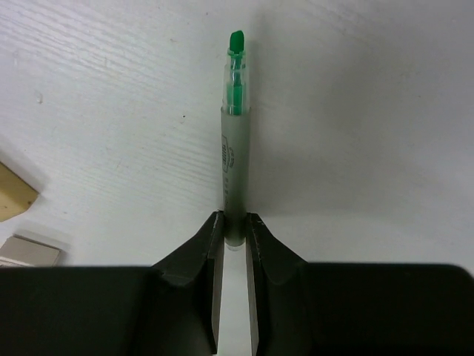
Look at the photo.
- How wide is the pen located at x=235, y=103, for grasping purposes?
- 1.1 centimetres.
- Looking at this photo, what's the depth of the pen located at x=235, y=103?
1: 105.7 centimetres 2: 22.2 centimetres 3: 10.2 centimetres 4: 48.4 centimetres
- 3
